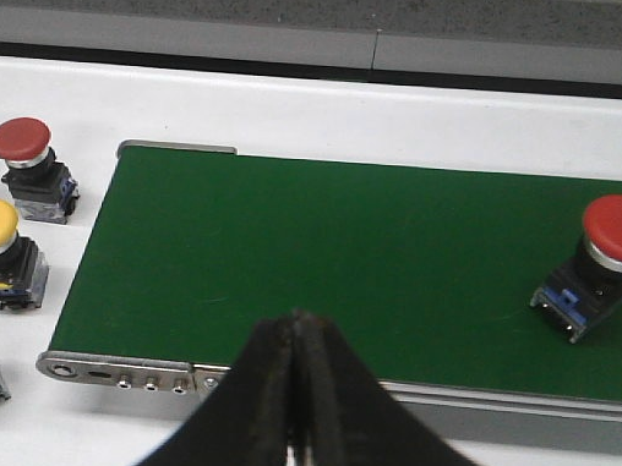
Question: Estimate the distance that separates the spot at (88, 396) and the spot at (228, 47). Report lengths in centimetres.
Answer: 32.1

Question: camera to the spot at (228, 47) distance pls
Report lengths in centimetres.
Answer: 53.4

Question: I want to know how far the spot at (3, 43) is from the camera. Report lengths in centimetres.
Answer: 54.7

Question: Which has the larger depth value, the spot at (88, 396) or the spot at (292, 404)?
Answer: spot at (88, 396)

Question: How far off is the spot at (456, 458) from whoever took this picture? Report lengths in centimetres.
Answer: 6.6

